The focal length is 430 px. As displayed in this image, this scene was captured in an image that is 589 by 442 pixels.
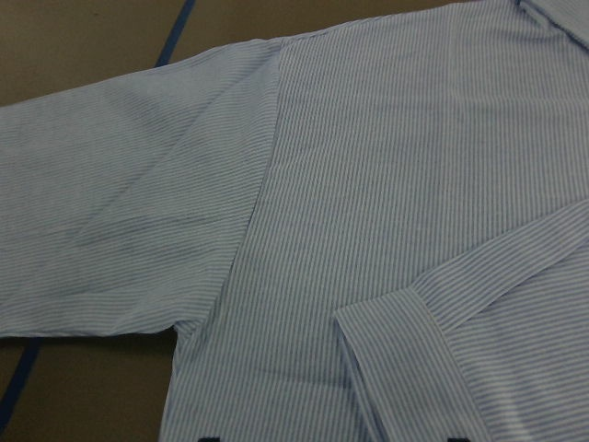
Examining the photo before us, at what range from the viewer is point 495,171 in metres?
0.25

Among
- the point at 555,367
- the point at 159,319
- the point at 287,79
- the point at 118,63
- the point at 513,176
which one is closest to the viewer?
the point at 555,367

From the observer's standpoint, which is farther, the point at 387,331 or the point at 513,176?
the point at 513,176

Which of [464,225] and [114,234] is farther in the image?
[114,234]

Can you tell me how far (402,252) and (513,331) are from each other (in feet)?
0.22

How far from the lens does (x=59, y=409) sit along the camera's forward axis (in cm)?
22.2

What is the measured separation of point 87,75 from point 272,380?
279 mm

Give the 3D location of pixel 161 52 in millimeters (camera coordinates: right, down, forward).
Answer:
(-108, -135, 342)

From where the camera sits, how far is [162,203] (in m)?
0.27

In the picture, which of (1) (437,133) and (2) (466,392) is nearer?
(2) (466,392)

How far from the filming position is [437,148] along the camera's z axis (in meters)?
0.26

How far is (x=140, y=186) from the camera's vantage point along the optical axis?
11.04 inches

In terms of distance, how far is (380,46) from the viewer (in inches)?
12.20

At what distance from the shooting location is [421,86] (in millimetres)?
288

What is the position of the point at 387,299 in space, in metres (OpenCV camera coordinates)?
(0.049, 0.043, 0.226)

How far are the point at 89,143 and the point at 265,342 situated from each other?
194mm

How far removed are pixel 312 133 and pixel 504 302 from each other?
15.3 cm

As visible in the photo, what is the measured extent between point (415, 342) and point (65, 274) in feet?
0.67

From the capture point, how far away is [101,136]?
1.002 ft

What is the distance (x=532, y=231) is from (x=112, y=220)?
0.25m

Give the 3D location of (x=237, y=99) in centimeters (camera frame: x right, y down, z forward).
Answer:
(-4.1, -8.5, 30.1)

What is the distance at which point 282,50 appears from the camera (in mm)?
318

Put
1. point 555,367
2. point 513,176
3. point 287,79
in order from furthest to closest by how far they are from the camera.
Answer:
1. point 287,79
2. point 513,176
3. point 555,367
